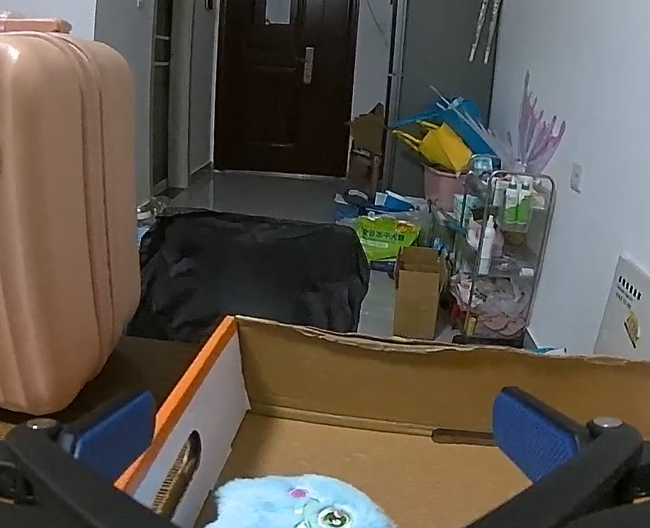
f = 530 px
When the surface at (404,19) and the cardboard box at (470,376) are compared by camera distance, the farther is the surface at (404,19).
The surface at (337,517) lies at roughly 0.21 m from the camera.
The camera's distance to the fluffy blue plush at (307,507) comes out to 0.21 m.
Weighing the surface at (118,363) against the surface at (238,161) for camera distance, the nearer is the surface at (118,363).
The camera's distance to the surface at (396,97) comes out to 2.66 m.
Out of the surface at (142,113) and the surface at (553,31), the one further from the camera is the surface at (142,113).
